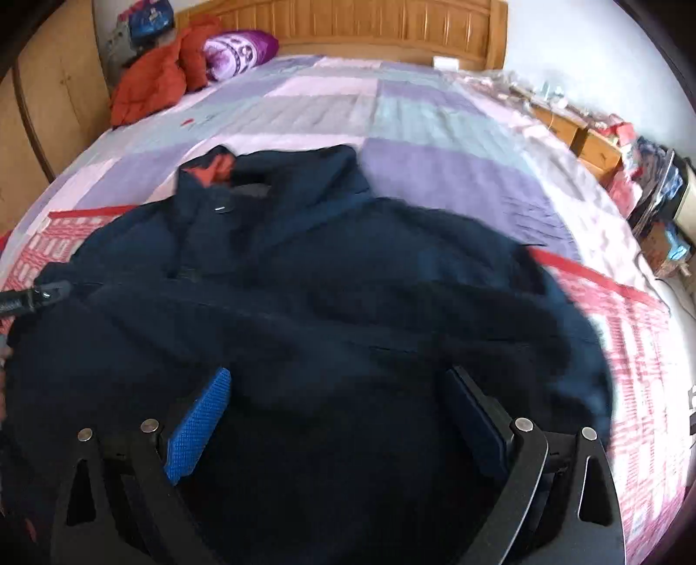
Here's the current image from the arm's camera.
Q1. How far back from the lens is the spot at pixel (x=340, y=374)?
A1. Approximately 4.7 in.

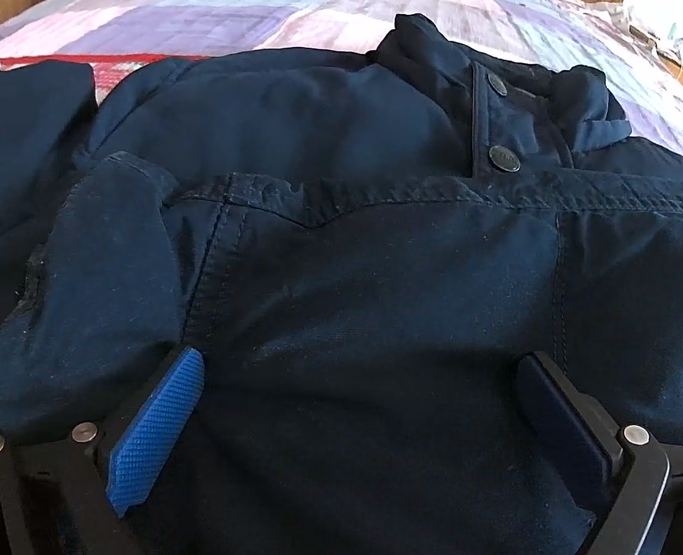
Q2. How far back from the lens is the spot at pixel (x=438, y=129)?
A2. Approximately 6.9 in.

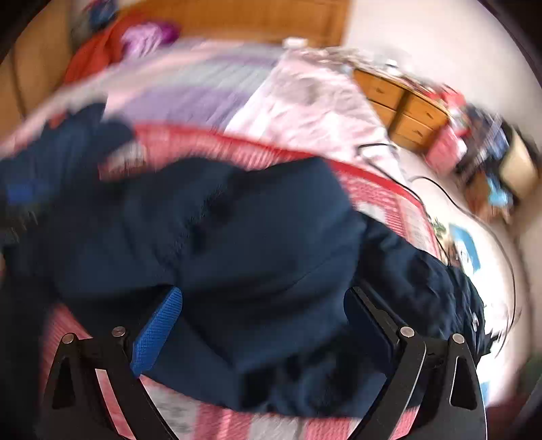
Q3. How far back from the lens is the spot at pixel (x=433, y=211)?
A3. Approximately 41.2 in.

